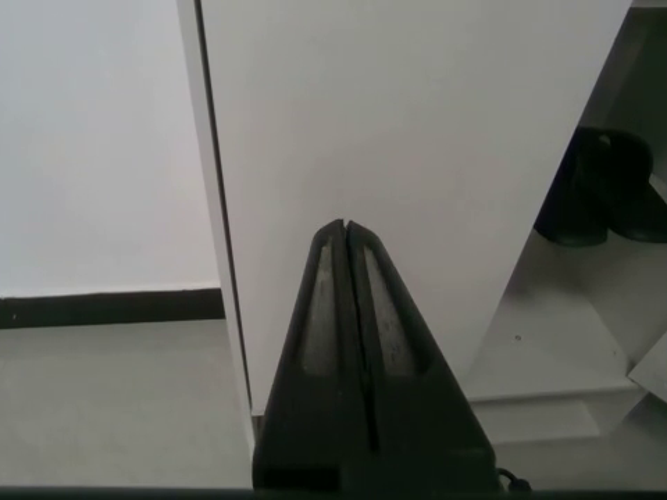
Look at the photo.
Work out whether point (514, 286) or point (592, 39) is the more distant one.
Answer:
Point (514, 286).
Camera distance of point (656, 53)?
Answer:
Around 56.5 cm.
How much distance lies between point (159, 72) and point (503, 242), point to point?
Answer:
Around 42.7 cm.
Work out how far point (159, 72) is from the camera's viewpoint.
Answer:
Around 52.8 cm.
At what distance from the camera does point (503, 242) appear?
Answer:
Around 38.7 cm.
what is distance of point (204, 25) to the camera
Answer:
Around 23.3 cm.
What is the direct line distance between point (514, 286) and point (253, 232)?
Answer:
Around 50.5 cm.
